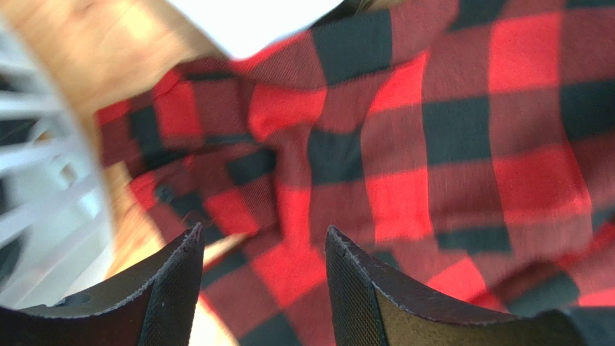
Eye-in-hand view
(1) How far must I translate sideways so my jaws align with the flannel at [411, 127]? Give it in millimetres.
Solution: Right: 85 millimetres.
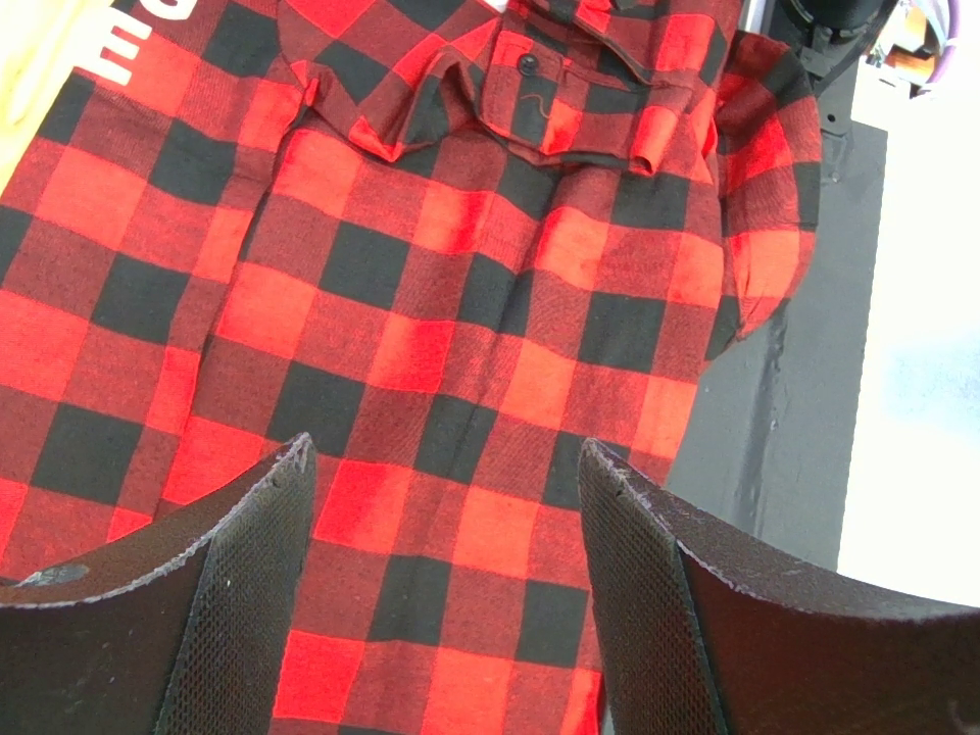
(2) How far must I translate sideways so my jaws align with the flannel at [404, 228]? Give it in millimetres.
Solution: Left: 25 millimetres.
